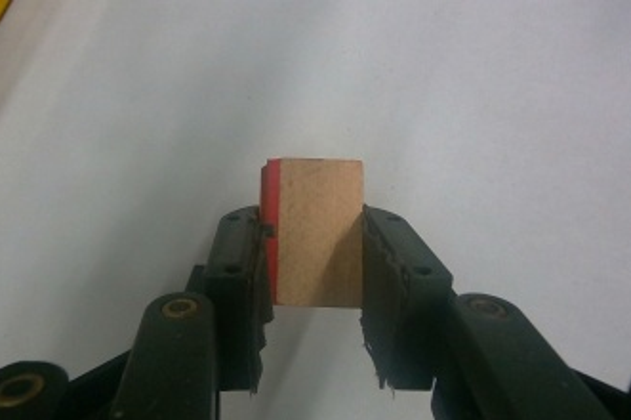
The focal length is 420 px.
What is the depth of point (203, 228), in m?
0.147
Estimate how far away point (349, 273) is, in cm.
8.9
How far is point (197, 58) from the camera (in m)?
0.158
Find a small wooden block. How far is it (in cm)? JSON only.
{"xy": [311, 186], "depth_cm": 8.6}
